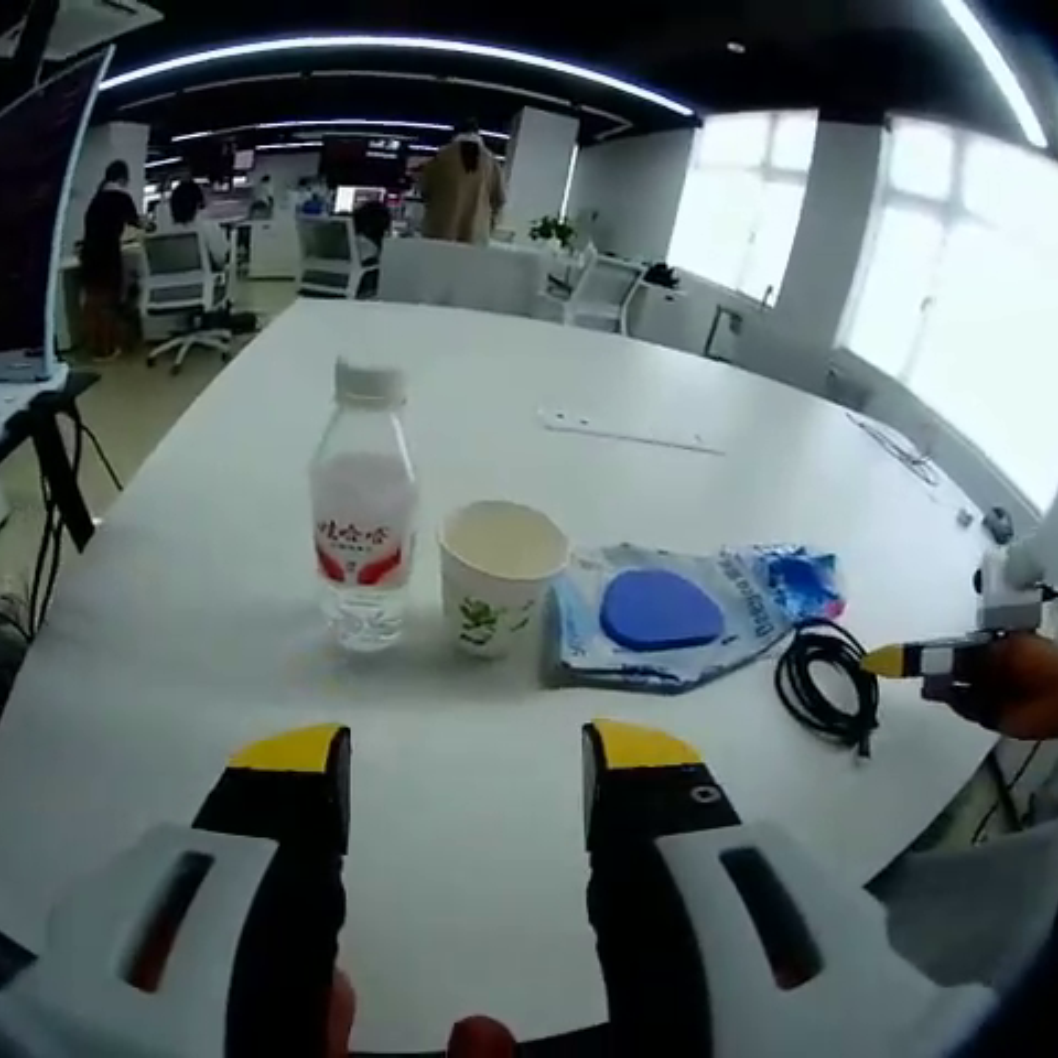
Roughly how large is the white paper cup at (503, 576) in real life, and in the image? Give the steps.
Actual span ~ 9.4 cm
Edge pixels: (503, 501), (503, 655)
Span in the image = 655 - 501 = 154 px
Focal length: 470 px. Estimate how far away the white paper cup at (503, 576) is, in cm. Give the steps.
Depth = focal length * actual span / span in the image = 470 * 9.4 / 154 = 28.7 cm
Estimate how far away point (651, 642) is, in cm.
30.2
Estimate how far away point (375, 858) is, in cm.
17.9
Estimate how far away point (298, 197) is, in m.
4.024
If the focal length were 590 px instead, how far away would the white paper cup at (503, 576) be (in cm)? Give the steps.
Depth = focal length * actual span / span in the image = 590 * 9.4 / 154 = 36.0 cm
